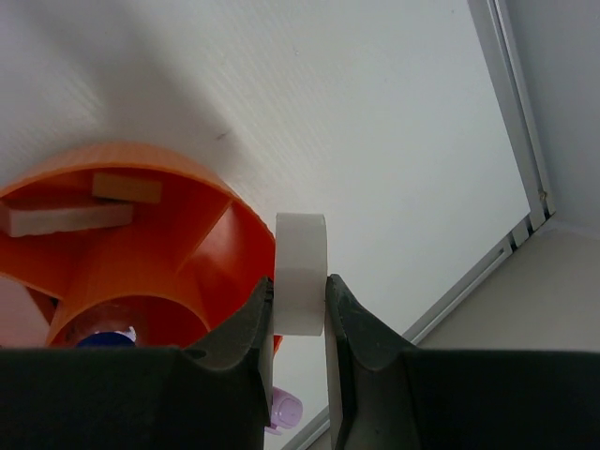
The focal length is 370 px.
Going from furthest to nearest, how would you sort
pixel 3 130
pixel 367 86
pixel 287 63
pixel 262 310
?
pixel 367 86
pixel 287 63
pixel 3 130
pixel 262 310

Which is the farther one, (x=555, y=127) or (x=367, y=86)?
(x=555, y=127)

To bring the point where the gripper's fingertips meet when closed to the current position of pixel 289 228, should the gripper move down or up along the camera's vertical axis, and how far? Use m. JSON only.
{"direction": "up", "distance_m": 0.023}

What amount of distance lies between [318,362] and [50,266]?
0.25 m

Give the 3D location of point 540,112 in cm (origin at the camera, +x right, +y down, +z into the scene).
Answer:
(24.5, -11.9, 38.0)

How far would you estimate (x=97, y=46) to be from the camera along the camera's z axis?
0.651ft

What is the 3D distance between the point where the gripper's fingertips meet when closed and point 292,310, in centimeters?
1.7

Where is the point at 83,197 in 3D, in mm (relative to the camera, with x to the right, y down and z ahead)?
(-111, -15, 184)

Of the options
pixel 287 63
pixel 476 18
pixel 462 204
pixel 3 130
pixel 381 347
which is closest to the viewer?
pixel 381 347

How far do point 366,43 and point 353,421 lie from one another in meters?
0.26

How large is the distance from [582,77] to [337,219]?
0.26 m

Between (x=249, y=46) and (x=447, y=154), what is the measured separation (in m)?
0.19

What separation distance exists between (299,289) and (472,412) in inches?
4.01

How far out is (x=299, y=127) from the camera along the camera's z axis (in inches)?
10.29

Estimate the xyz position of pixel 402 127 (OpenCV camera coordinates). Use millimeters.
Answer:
(79, -81, 297)

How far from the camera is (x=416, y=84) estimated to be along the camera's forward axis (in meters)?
0.29

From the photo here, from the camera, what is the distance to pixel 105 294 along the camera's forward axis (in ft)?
0.43

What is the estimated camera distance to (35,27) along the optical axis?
0.609ft

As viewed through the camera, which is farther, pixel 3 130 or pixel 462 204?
pixel 462 204

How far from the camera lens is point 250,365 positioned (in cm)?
7.9

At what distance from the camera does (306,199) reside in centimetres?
28.3

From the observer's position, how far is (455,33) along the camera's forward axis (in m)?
0.29

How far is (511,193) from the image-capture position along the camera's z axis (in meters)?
0.38

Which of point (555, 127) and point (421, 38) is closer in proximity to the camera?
point (421, 38)

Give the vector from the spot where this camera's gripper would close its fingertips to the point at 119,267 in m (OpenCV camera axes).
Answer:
(-0.074, -0.007, 0.002)

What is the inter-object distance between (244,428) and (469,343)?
440mm

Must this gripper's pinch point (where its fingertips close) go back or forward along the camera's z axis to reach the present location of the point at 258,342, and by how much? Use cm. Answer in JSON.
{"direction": "back", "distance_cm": 6.1}
